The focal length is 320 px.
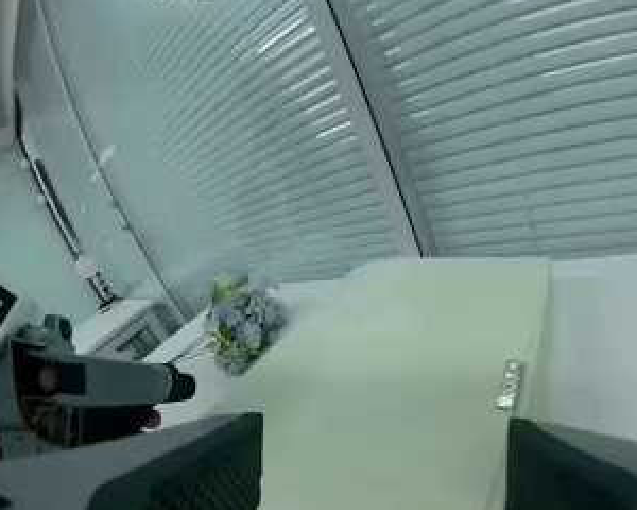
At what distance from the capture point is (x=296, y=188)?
1.856 ft

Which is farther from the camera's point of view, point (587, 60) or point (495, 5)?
point (495, 5)

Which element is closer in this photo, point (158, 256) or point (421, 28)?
point (421, 28)

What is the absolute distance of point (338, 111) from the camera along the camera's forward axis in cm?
44.3

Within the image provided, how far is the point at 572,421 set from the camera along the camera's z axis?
172mm

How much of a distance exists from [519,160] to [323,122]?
28.3 centimetres

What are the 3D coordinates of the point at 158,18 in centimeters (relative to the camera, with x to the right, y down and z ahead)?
(-35.2, -49.1, 56.7)

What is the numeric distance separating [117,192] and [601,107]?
1358 mm

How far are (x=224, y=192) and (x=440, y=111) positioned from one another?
19.44 inches

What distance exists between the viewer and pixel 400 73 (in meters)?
0.37

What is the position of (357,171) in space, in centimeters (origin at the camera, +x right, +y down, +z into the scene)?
(5.8, -12.7, 47.4)

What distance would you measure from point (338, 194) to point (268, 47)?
26.0 cm

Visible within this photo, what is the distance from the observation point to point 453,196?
407 millimetres

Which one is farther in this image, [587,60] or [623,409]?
[587,60]

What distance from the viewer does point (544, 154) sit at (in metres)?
0.31

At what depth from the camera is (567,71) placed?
0.25 metres

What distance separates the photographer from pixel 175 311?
51.71 inches

